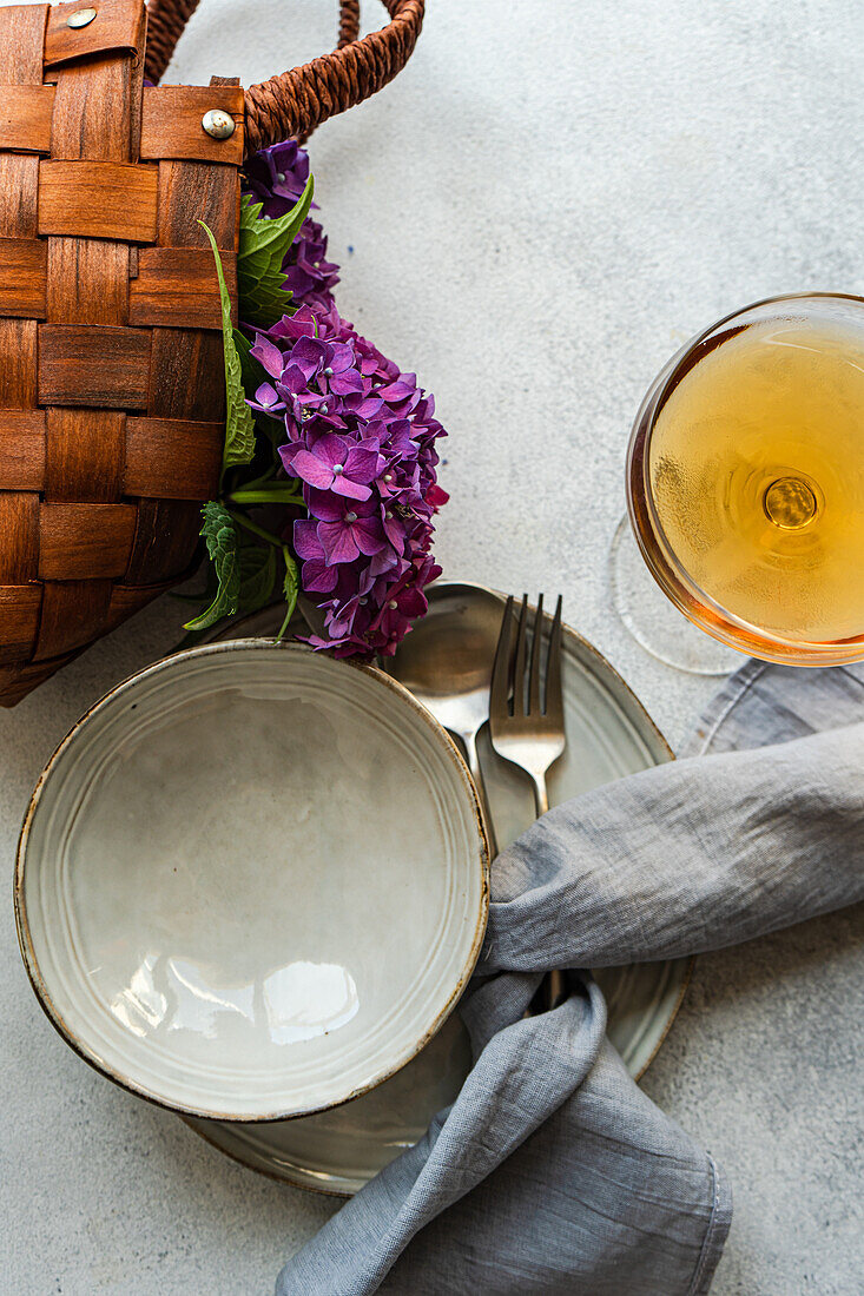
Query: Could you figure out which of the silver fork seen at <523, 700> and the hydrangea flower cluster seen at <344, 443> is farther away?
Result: silver fork
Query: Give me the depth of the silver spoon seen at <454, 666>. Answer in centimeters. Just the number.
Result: 44.9
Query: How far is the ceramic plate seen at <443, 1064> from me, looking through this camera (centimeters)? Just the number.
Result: 44.9
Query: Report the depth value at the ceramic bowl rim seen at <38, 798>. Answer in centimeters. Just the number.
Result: 41.3
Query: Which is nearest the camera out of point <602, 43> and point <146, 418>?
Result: point <146, 418>
